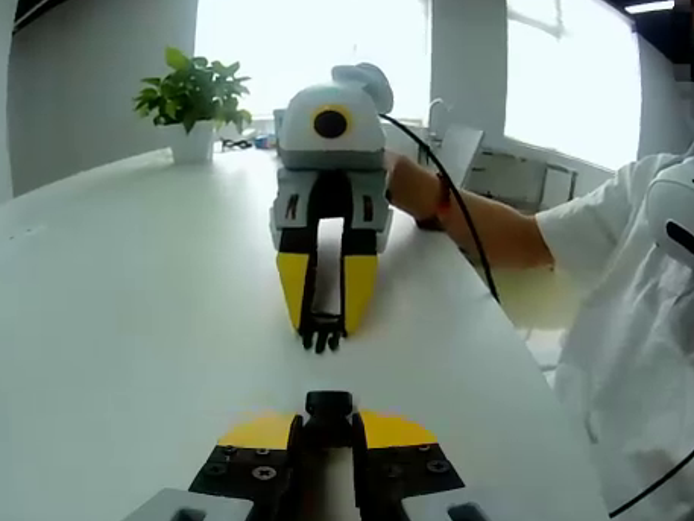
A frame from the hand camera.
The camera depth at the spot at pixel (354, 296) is 18.1 cm.
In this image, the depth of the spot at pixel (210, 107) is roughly 73.8 cm.
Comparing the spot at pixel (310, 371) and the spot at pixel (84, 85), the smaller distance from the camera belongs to the spot at pixel (310, 371).
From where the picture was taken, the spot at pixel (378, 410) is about 13.6 cm away.
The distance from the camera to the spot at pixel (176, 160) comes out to 81.7 cm.
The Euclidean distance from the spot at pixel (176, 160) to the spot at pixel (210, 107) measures 19.5 cm.
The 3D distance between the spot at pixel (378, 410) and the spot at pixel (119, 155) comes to 257.0 cm.
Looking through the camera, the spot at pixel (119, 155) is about 186.7 cm away.
